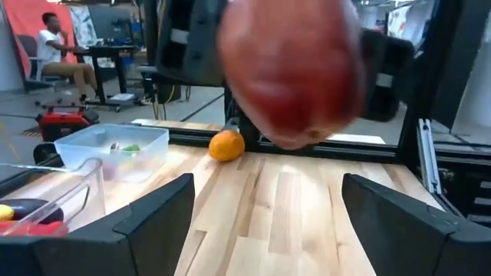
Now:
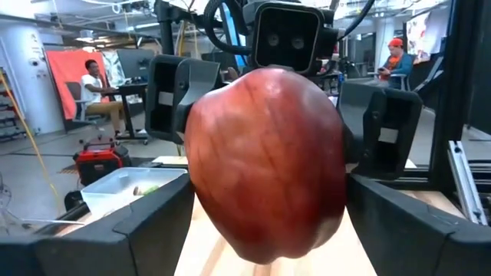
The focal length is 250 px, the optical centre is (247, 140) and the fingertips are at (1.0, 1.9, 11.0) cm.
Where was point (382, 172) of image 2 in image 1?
[376, 112]
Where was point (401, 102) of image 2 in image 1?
[399, 48]
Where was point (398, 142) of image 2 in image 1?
[393, 87]
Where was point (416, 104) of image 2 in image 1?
[410, 53]
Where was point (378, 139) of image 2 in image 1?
[375, 83]
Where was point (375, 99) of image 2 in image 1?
[376, 42]
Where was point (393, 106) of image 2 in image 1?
[390, 55]
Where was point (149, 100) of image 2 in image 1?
[162, 36]
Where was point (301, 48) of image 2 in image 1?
out of view
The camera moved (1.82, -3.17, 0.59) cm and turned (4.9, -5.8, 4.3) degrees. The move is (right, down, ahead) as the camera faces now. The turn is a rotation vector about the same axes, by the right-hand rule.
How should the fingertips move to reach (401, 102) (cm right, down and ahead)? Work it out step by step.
Match in image 1: (399, 48)
Lens distortion: small
Without the rotation = (399, 48) rotated by (-4.9, 5.8, -4.3) degrees = (424, 54)
Disparity in y = 54 - 102 = -48 px
Pixels from centre = 54 - 140 = -86 px
Depth = (focal length * move down - pixels from centre * move ahead) / disparity = (250 * (-3.17) - (-86) * 0.59) / (-48) = (-792.5 - (-50.74)) / (-48) = -741.76 / (-48) = 15.5 cm
Right of the camera = (x - centre x) * depth / focal length = (401 - 247) * 15.5 / 250 = 9.5 cm
Down from the camera = (y - centre y) * depth / focal length = (102 - 140) * 15.5 / 250 = -2.4 cm
From the fingertips = (right, down, depth) - fingertips = (9.5, -2.4, 15.5) - (1.0, 1.9, 11.0) = (8.5, -4.3, 4.5) cm
Would the fingertips close on that exact spot? no
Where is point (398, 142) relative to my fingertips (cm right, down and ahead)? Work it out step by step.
Match in image 1: (393, 87)
Lens distortion: small
Without the rotation = (393, 87) rotated by (-4.9, 5.8, -4.3) degrees = (422, 94)
Disparity in y = 94 - 142 = -48 px
Pixels from centre = 94 - 140 = -46 px
Depth = (focal length * move down - pixels from centre * move ahead) / disparity = (250 * (-3.17) - (-46) * 0.59) / (-48) = (-792.5 - (-27.14)) / (-48) = -765.36 / (-48) = 15.9 cm
Right of the camera = (x - centre x) * depth / focal length = (398 - 247) * 15.9 / 250 = 9.6 cm
Down from the camera = (y - centre y) * depth / focal length = (142 - 140) * 15.9 / 250 = 0.1 cm
From the fingertips = (right, down, depth) - fingertips = (9.6, 0.1, 15.9) - (1.0, 1.9, 11.0) = (8.6, -1.8, 4.9) cm
Would the fingertips close on that exact spot? no
